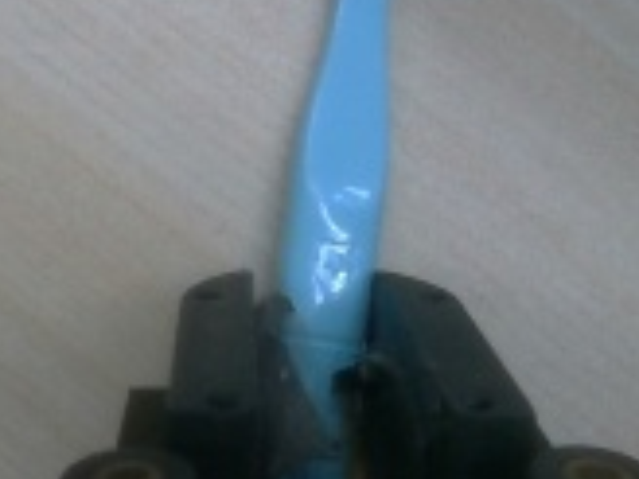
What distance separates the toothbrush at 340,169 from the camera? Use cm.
The picture puts the toothbrush at 340,169 at a depth of 11.8 centimetres.

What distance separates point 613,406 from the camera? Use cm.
The picture puts point 613,406 at a depth of 12.7 centimetres.

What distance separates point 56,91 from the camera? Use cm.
The picture puts point 56,91 at a depth of 11.6 centimetres.

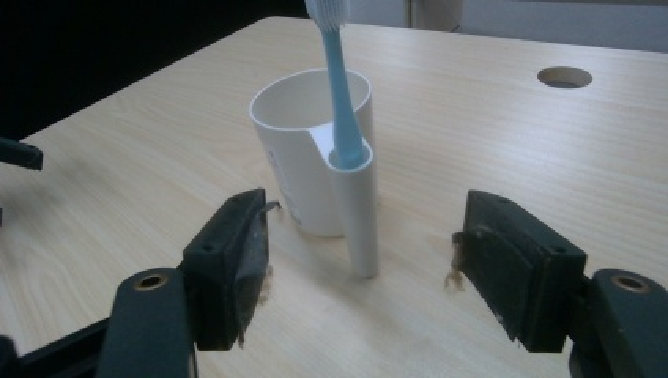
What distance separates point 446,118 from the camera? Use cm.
The picture puts point 446,118 at a depth of 33.6 centimetres.

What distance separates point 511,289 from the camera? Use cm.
The picture puts point 511,289 at a depth of 7.5 centimetres.

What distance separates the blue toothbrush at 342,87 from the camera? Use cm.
The picture puts the blue toothbrush at 342,87 at a depth of 13.0 centimetres.

